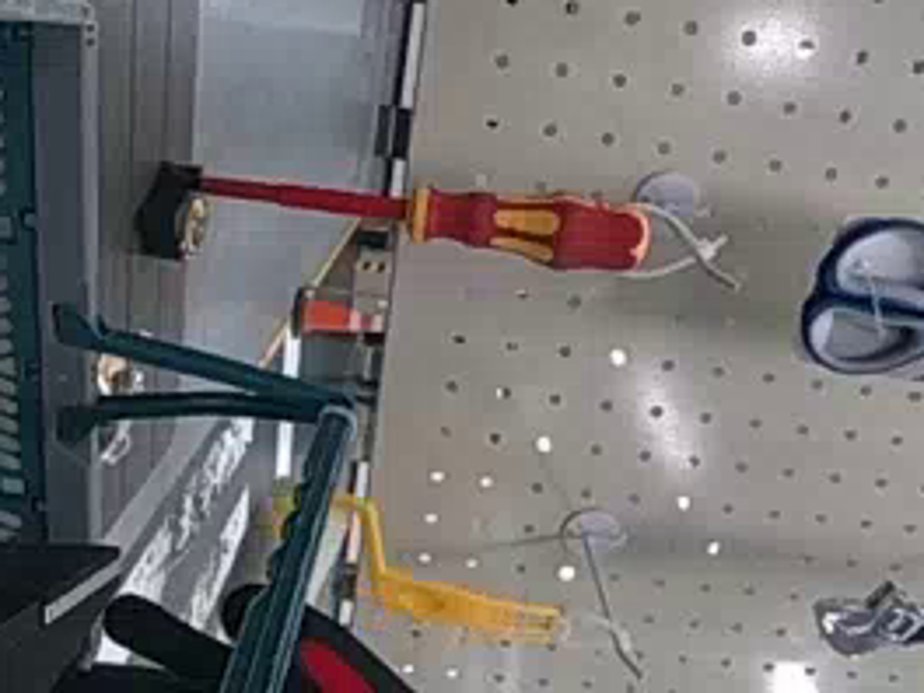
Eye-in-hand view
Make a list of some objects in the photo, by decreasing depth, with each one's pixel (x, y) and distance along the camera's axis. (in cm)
- metal pegboard hook: [596, 533]; 45.3 cm
- metal pegboard hook: [673, 197]; 38.8 cm
- yellow plastic tool: [393, 589]; 36.8 cm
- red yellow screwdriver: [554, 232]; 31.8 cm

